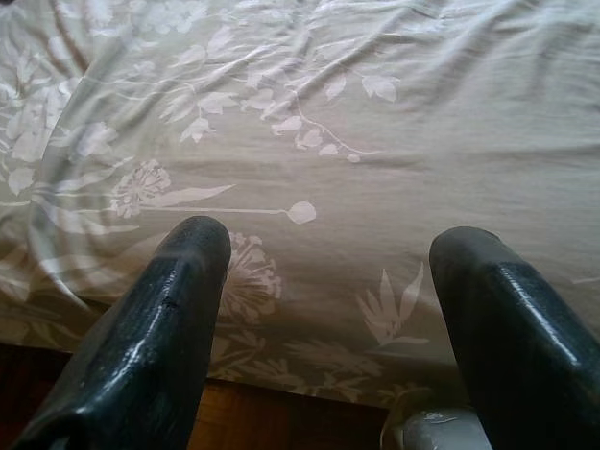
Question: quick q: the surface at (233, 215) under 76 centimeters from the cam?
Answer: Yes

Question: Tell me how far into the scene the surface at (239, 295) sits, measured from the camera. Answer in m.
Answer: Roughly 0.296 meters

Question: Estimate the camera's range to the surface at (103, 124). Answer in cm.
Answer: Roughly 37.8 centimeters

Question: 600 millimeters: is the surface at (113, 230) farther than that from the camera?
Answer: No

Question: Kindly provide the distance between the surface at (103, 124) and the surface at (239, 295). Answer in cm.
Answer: Roughly 22.7 centimeters

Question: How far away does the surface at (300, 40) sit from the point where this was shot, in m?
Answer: Roughly 0.406 meters

